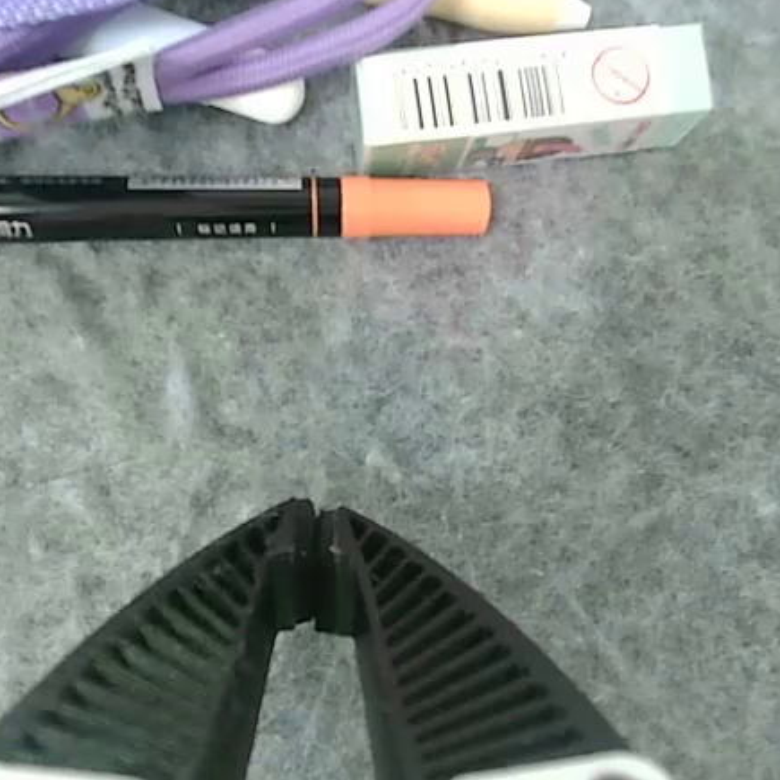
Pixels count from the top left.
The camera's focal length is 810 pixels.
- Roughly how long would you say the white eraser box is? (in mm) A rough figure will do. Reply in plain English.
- Roughly 62 mm at its longest.
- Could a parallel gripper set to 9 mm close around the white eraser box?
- No
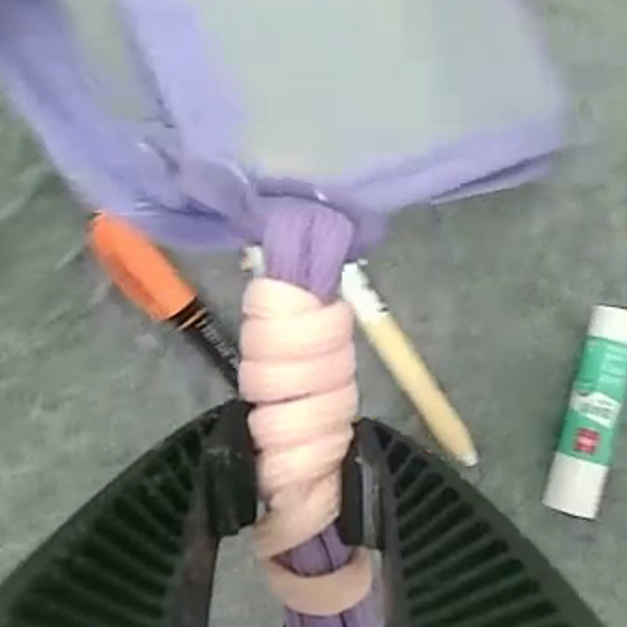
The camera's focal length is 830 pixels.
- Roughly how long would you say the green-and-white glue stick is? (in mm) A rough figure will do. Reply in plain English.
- Roughly 83 mm at its longest.
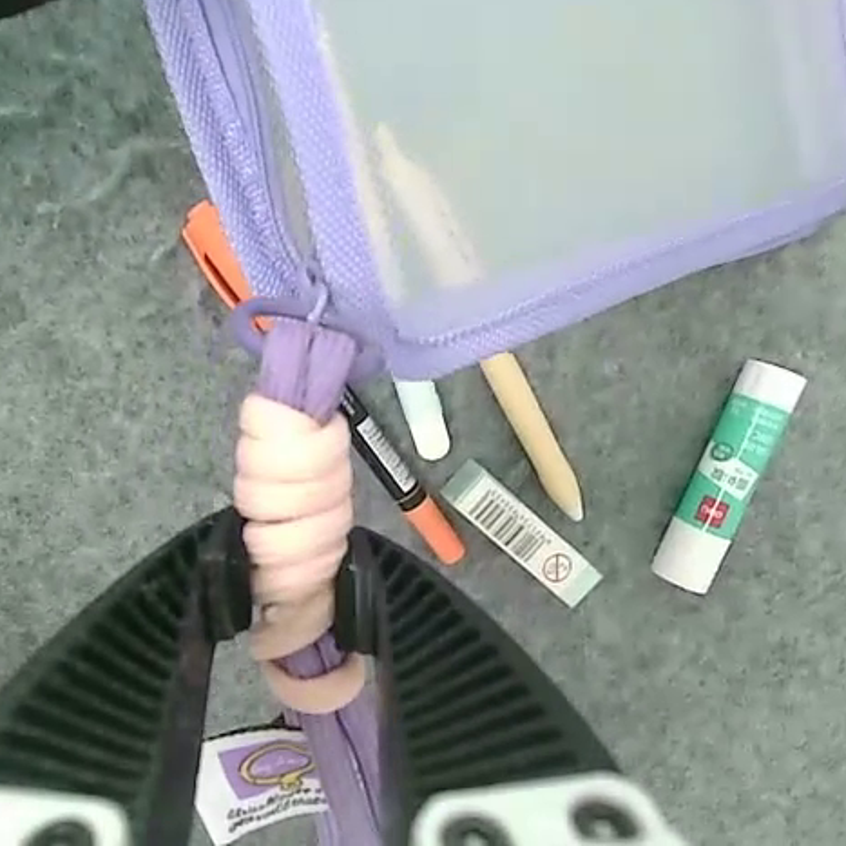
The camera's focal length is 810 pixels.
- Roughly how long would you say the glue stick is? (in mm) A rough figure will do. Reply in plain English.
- Roughly 82 mm at its longest.
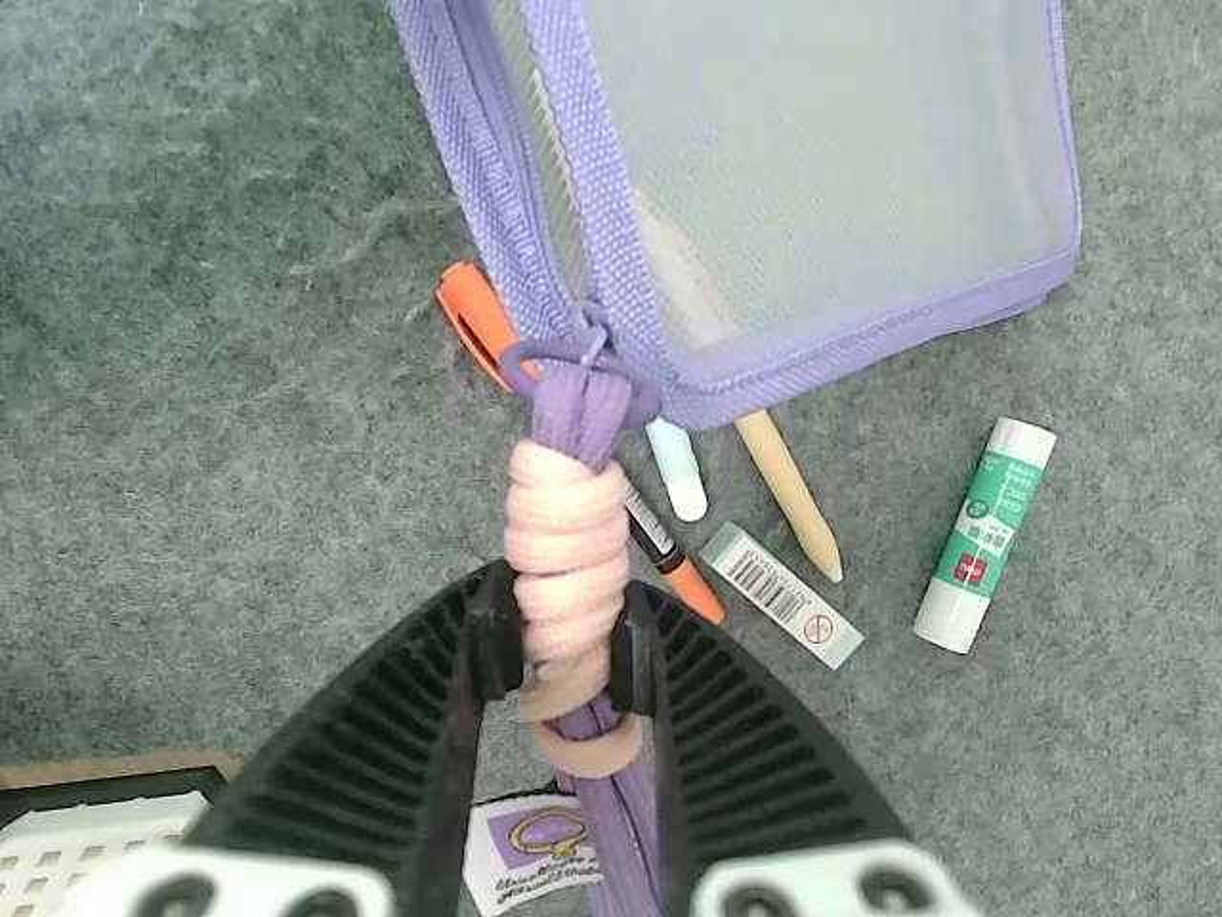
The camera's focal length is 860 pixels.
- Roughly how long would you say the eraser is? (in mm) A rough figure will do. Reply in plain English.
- Roughly 61 mm at its longest.
